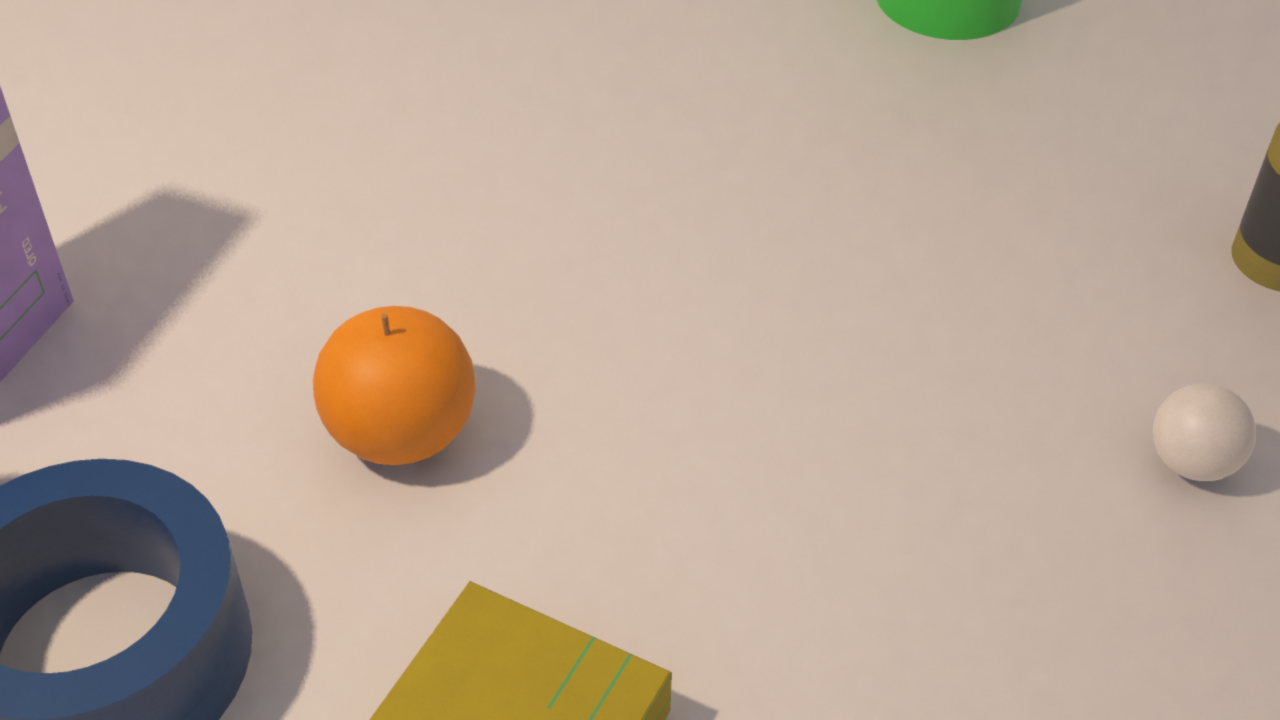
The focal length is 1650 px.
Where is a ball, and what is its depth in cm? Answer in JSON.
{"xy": [1204, 432], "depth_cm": 65.4}
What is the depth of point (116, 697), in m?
0.552
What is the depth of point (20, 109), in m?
0.838
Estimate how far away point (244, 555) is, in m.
0.651
